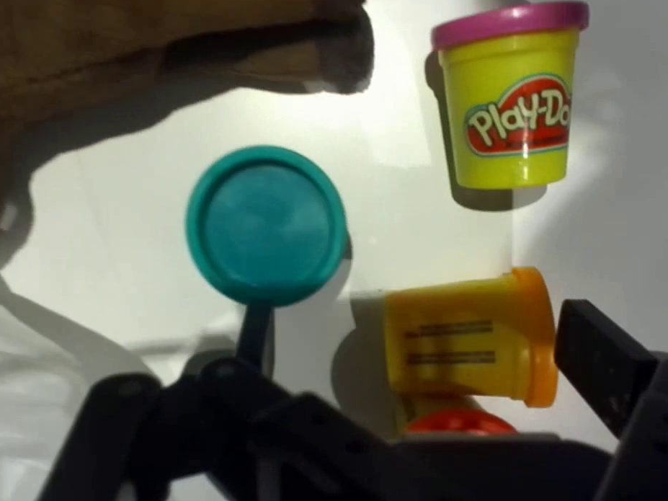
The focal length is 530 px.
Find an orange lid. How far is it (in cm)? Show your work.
Pixel: (451, 420)
Edge pixels: (414, 420), (507, 422)
Size in the image = √((507 − 414)² + (422 − 420)²) = 93 px
Physical size ≈ 3.1 cm
Distance from the camera = focal length × physical size / size in the image = 530 × 3.1 / 93 = 17.7 cm
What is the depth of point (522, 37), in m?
0.16
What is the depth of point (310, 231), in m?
0.17
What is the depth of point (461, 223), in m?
0.22
